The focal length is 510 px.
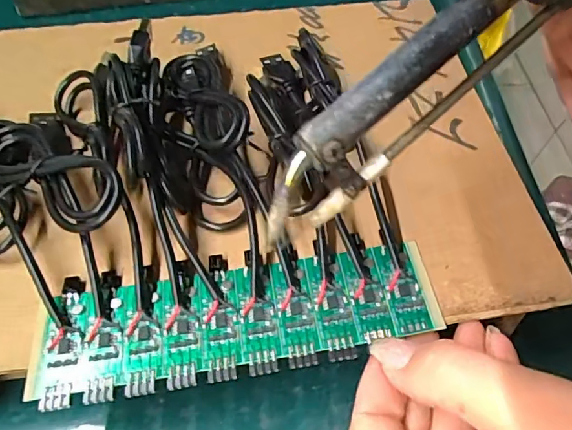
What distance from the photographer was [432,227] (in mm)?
204

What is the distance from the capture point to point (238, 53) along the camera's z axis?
277 millimetres

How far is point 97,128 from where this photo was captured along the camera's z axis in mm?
223

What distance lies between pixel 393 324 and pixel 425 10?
0.683 feet

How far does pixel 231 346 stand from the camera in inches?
6.99

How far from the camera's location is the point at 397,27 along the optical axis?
0.292 meters

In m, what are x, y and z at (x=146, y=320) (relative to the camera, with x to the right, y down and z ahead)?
(-0.050, 0.037, 0.185)

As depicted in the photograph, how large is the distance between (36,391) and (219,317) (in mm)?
63

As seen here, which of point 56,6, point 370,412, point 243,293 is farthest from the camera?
point 56,6

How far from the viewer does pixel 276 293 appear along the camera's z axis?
188 mm

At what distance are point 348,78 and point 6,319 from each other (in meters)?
0.189

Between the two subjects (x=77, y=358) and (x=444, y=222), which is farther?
(x=444, y=222)

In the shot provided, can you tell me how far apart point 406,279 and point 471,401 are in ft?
0.190

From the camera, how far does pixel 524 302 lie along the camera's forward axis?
0.182 meters

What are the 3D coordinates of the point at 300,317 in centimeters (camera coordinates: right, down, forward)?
(0.5, 3.6, 18.2)

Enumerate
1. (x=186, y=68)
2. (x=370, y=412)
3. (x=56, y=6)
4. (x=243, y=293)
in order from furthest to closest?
1. (x=56, y=6)
2. (x=186, y=68)
3. (x=243, y=293)
4. (x=370, y=412)

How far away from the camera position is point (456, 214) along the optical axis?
207 millimetres

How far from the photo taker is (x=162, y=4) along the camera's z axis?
37.9cm

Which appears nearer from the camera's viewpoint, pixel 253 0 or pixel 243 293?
pixel 243 293

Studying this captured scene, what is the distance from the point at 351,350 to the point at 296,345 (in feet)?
0.061

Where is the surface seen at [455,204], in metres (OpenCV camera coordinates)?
(0.071, -0.004, 0.210)

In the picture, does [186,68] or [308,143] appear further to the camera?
[186,68]

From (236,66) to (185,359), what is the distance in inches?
6.36
